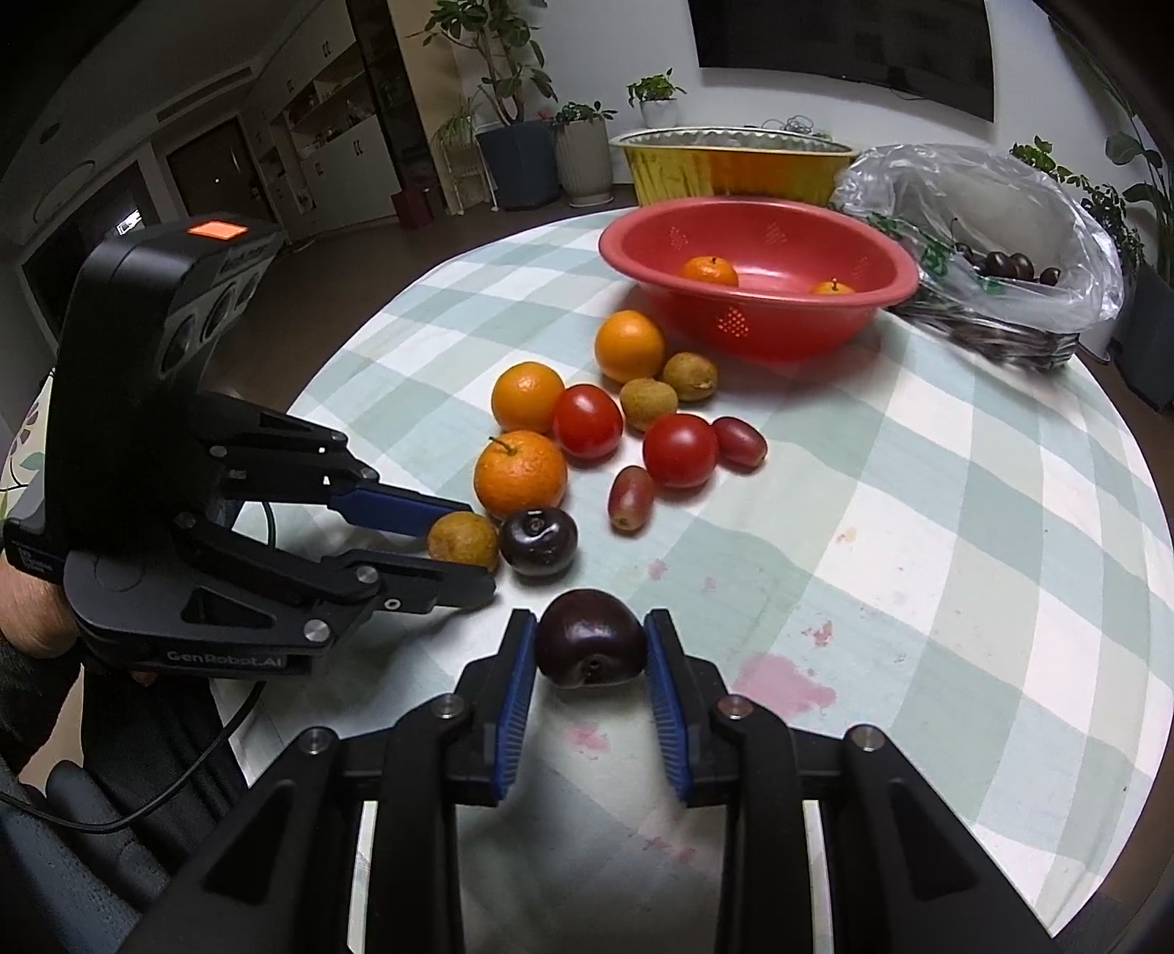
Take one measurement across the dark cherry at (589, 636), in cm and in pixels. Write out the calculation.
Physical size ~ 2.6 cm
Edges: (587, 589), (593, 686)
Size in the image = sqrt((593 - 587)**2 + (686 - 589)**2) = 97 px
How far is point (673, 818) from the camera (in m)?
0.11
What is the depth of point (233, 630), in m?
0.08
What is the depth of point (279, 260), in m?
3.65
